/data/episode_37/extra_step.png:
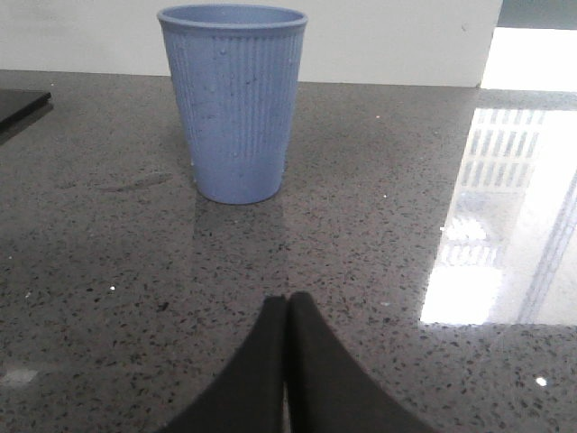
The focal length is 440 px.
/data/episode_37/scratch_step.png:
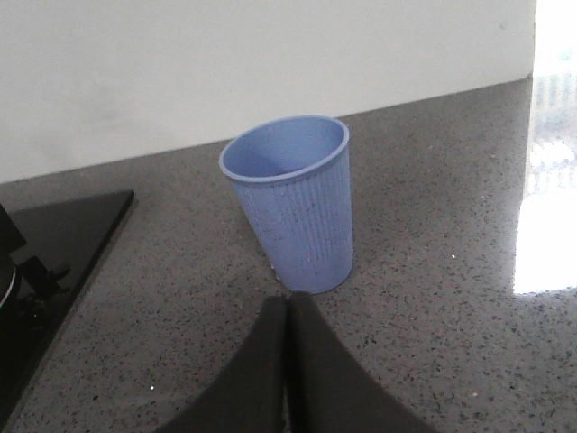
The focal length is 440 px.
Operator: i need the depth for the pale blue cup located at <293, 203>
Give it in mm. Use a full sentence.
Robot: The pale blue cup located at <293, 203> lies at roughly 251 millimetres from the camera.
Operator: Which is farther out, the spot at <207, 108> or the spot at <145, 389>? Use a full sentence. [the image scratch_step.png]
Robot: Of the spot at <207, 108> and the spot at <145, 389>, the more remote from the camera is the spot at <207, 108>.
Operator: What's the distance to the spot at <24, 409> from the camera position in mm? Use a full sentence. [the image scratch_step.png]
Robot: In camera coordinates, the spot at <24, 409> has a depth of 284 millimetres.
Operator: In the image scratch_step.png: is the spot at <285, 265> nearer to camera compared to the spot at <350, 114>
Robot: Yes
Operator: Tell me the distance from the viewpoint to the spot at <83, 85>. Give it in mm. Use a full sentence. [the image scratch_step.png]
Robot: The spot at <83, 85> is at a depth of 531 millimetres.
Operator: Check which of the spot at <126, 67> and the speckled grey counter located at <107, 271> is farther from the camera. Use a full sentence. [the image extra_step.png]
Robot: Out of the spot at <126, 67> and the speckled grey counter located at <107, 271>, the one further from the camera is the spot at <126, 67>.
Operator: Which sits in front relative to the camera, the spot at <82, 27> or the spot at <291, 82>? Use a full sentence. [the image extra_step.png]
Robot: Looking at the spot at <82, 27> and the spot at <291, 82>, the camera sits closer to the spot at <291, 82>.
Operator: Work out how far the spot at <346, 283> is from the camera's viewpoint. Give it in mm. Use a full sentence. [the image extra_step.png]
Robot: Relative to the camera, the spot at <346, 283> sits at a depth of 217 millimetres.
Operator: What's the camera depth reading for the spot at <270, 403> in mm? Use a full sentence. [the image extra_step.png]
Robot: The depth at the spot at <270, 403> is 68 millimetres.
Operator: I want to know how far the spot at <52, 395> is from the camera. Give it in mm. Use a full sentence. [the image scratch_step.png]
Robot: The spot at <52, 395> has a depth from the camera of 289 millimetres.
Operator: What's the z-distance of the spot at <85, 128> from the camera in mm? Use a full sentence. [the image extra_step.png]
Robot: Looking through the camera, the spot at <85, 128> is about 380 millimetres away.
